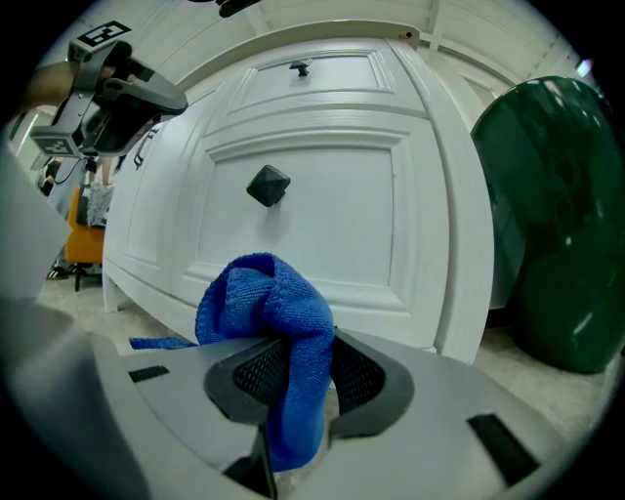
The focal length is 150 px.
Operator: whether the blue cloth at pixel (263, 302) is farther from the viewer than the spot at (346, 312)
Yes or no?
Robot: No
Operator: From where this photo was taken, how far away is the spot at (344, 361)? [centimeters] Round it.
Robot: Close to 7cm.
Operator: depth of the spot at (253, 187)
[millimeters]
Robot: That's 110mm.
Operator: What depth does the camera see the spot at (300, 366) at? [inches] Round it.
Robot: Depth: 3in.
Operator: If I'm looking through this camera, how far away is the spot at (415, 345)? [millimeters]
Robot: Close to 95mm.
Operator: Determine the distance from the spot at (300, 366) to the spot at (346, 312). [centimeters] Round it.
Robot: Looks like 5cm.
